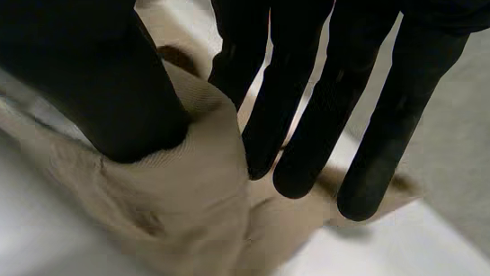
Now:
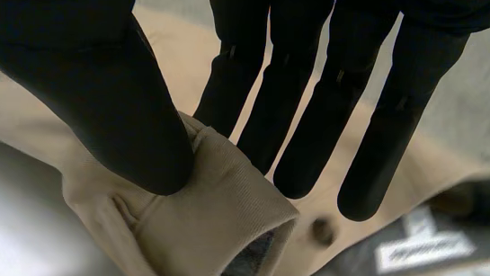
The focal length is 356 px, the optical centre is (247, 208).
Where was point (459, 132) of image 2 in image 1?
[486, 160]
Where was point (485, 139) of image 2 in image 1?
out of view
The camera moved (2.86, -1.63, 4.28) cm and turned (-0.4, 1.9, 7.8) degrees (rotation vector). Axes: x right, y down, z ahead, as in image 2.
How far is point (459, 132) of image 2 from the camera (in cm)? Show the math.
Match in image 1: (486, 160)
Lens distortion: small
With the camera's turn undone = (486, 160) rotated by (0.4, -1.9, -7.8) degrees = (461, 128)
Disparity in y = 128 - 132 = -4 px, too small to triangulate
Depth by eye ≈ 55.2 cm
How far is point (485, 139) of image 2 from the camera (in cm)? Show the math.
Match in image 1: out of view, so can't triangulate
Depth by eye ≈ 54.2 cm
